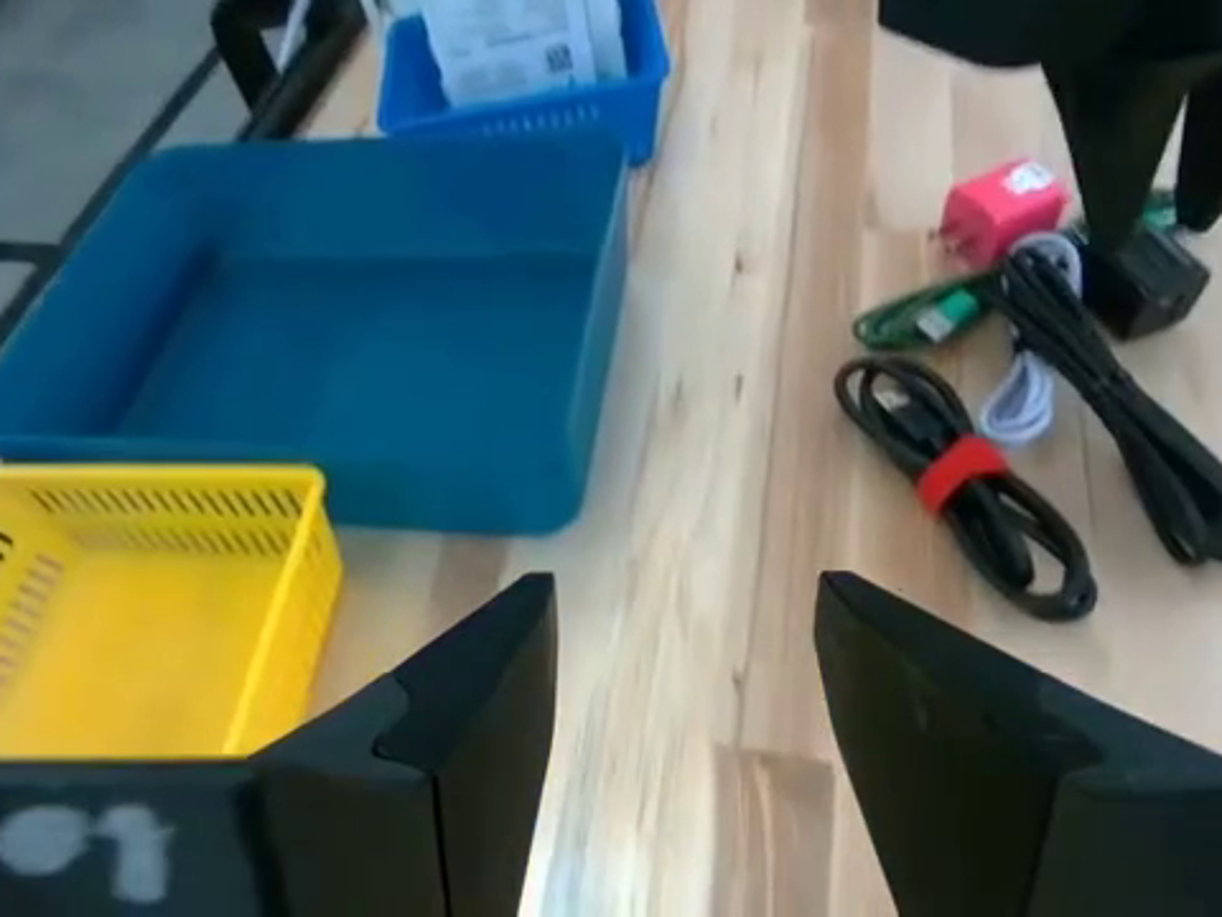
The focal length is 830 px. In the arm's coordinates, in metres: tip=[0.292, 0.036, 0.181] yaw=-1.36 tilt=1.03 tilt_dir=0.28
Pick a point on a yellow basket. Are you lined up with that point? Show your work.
Yellow basket: pixel (100, 627)
Going straight down, the gripper lands at: (727, 899)
Gap right in the image ≈ -0.247 m
Gap up in the image ≈ 0.105 m
Image right, in the arm's axes = (cos(yaw), sin(yaw)) = (cos(-1.36), sin(-1.36)) = (0.209, -0.978)
Image up, in the arm's axes = (-sin(yaw), cos(yaw)) = (0.978, 0.209)
Move = gap right * image right + gap up * image up = -0.247 * (0.209, -0.978) + 0.105 * (0.978, 0.209) = (0.051, 0.264) m
Target = tip + move = (0.292, 0.036) + (0.051, 0.264) = (0.343, 0.300) m
Length of the move = sqrt(0.051^2 + 0.264^2) = 0.269 m
Lined up (within 0.02 m)? 0.269 >= 0.02, so no
